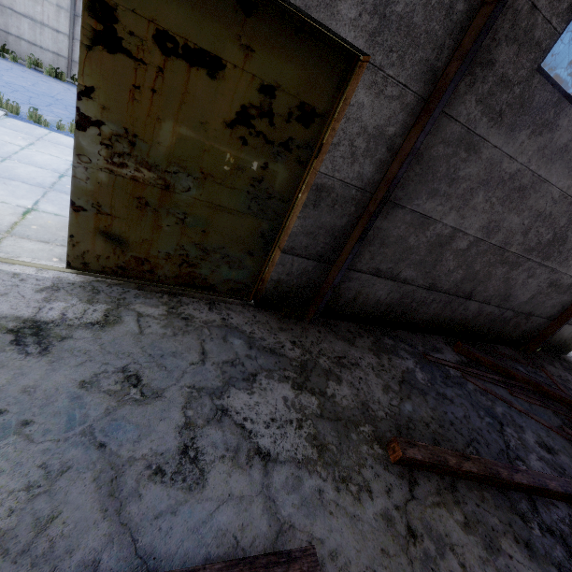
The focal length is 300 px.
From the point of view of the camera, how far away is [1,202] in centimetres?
499

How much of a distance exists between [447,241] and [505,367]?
3765 mm

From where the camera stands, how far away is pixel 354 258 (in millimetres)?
5302

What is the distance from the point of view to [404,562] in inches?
114

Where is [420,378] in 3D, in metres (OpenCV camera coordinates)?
(2.52, 1.74, 5.67)

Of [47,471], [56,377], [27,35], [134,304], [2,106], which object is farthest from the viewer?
[27,35]

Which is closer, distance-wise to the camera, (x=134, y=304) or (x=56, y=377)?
(x=56, y=377)

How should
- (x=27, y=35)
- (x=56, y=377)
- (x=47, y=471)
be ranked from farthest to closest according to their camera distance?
(x=27, y=35) > (x=56, y=377) > (x=47, y=471)

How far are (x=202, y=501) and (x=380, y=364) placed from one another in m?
3.84

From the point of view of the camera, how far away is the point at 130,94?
327 cm

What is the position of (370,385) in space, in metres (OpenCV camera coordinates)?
(1.37, 1.62, 4.89)

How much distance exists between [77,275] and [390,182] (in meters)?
4.68

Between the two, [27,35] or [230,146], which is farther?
[27,35]

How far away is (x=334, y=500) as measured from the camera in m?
3.11

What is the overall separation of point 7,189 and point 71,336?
401cm

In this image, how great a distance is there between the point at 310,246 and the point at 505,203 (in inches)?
148

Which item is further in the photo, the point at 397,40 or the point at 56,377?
the point at 397,40

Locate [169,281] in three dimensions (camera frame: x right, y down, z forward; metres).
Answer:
(-1.87, -0.07, 4.78)

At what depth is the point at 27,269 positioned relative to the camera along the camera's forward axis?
3.92 meters

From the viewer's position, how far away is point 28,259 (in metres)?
4.18

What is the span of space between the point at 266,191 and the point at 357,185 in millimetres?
1355

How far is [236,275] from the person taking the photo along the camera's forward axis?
5071mm

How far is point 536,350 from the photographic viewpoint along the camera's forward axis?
32.0ft
